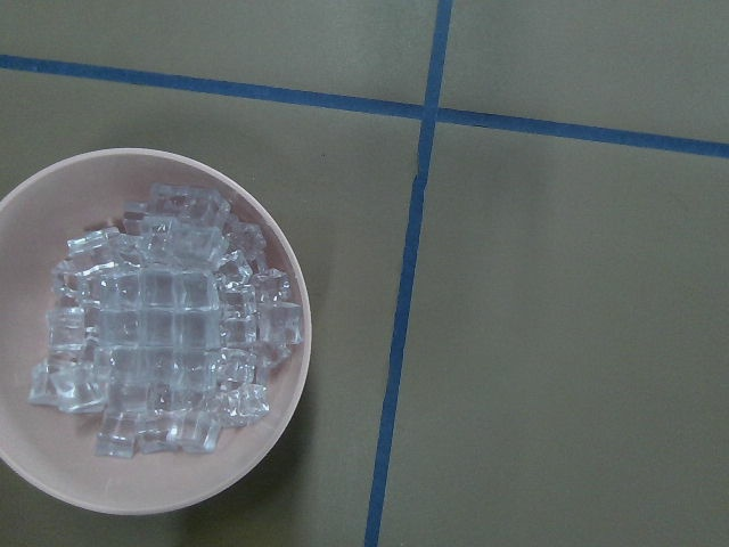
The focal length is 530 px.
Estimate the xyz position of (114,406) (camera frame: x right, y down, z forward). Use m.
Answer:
(-0.158, 0.084, 0.330)

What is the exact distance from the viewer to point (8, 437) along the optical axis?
0.301 m

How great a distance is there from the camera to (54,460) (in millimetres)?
312

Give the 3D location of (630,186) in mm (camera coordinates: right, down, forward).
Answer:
(188, -61, 374)

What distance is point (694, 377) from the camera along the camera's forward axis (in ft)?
1.231

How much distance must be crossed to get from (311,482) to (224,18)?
0.342 metres

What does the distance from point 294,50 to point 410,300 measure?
0.198 m

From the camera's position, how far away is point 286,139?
380 mm

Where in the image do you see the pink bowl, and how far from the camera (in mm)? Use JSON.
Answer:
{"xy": [253, 448], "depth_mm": 306}

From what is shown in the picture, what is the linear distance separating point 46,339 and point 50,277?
0.133 feet

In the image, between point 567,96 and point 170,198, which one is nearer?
point 170,198

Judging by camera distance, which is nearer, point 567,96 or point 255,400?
point 255,400

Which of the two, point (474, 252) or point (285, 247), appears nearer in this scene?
point (285, 247)

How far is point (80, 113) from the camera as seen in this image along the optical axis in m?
0.385

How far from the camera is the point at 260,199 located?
1.253ft

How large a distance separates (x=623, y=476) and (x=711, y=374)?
3.79 inches

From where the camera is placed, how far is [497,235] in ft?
1.238

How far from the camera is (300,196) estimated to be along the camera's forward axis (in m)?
0.381
